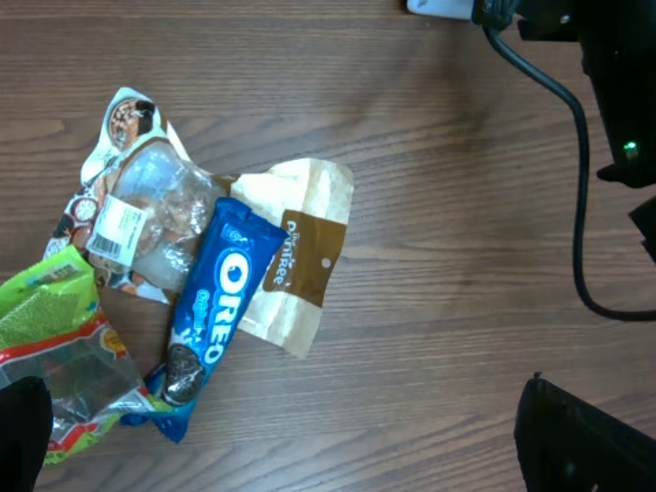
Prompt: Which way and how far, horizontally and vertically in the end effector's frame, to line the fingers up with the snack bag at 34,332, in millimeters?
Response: Left by 170 millimeters / down by 118 millimeters.

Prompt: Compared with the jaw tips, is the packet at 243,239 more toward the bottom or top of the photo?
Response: Top.

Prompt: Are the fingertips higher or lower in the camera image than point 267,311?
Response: Lower.

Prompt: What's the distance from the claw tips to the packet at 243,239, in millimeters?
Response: 227 millimeters.

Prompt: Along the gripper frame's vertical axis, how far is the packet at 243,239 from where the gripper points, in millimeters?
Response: Down by 63 millimeters.

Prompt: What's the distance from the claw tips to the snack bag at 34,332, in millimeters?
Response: 274 millimeters.

